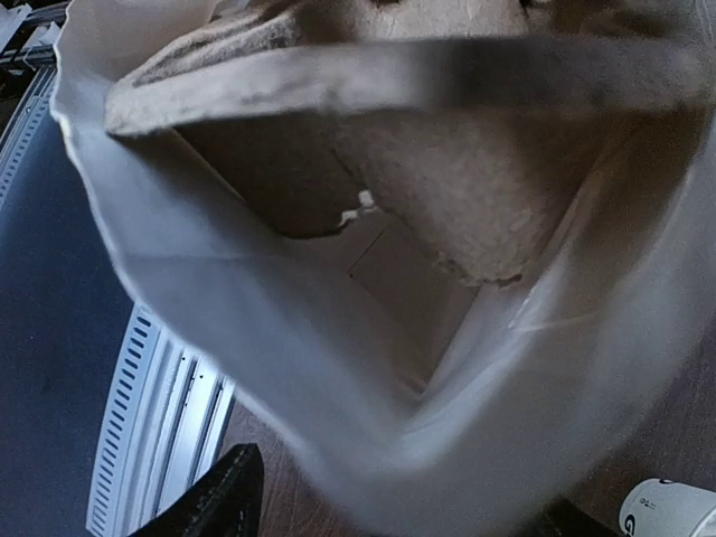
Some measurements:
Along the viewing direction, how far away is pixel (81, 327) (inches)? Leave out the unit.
12.5
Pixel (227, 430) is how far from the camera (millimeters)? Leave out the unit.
287
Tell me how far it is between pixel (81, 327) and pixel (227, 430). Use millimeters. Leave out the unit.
197
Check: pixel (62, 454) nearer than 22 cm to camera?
no
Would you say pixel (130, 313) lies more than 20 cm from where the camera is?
yes
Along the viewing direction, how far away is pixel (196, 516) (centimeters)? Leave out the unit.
5.9
